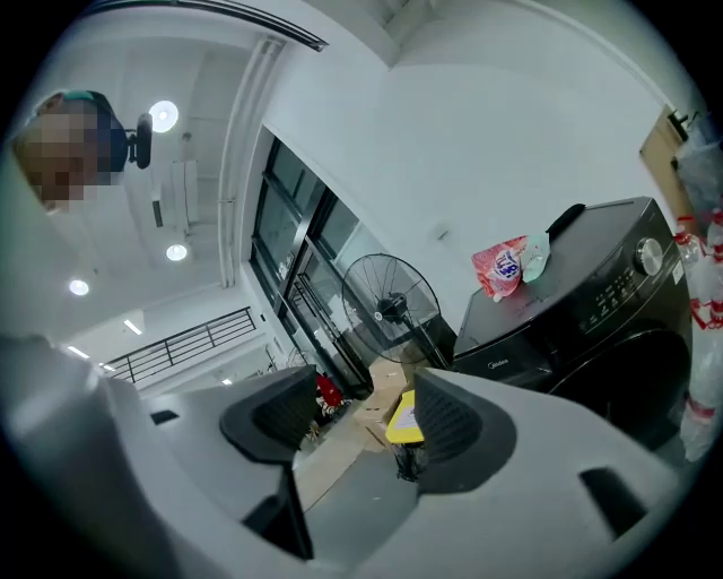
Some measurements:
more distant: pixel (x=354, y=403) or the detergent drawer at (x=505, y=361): pixel (x=354, y=403)
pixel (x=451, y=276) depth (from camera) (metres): 1.06
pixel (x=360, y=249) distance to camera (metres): 1.94
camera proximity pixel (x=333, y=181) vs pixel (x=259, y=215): pixel (x=333, y=181)
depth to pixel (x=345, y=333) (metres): 2.57
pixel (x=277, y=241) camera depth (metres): 3.31
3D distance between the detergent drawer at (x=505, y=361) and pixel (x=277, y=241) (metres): 3.85
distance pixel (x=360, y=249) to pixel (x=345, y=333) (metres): 1.34
